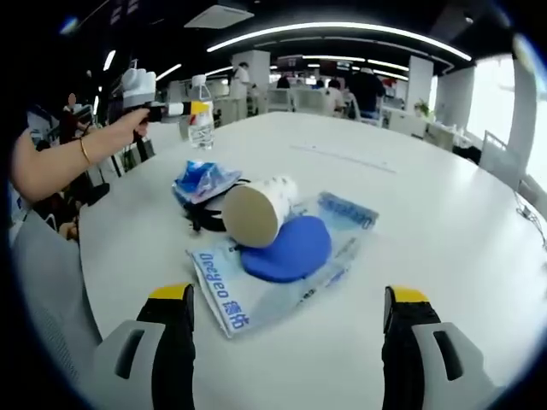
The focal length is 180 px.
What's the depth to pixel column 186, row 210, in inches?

10.5

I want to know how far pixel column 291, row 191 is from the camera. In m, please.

0.213

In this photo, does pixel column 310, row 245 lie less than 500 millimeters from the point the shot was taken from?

Yes

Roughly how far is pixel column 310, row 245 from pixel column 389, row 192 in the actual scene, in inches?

8.4

